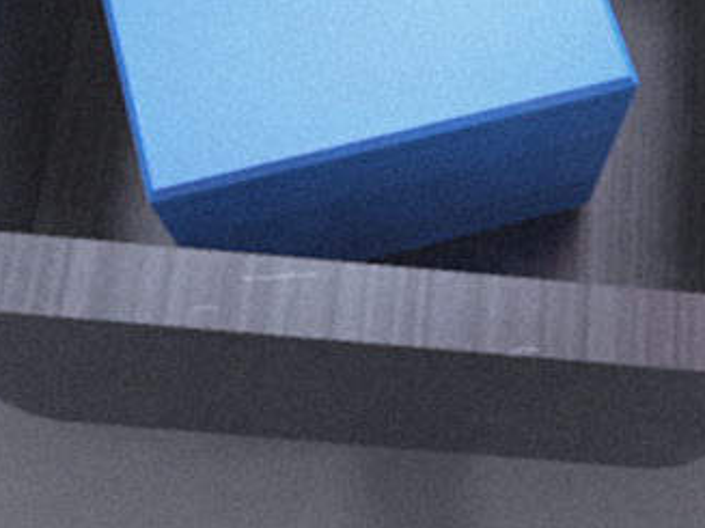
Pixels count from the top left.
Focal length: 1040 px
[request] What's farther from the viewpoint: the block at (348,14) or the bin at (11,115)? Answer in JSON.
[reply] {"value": "bin"}
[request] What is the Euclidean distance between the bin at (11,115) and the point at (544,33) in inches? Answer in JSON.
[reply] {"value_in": 3.3}
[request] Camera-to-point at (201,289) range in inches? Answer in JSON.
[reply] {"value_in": 4.1}
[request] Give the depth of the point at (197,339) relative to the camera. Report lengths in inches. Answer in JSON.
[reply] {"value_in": 4.3}
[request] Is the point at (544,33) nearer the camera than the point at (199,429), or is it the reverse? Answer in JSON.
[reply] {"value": "point at (544,33)"}
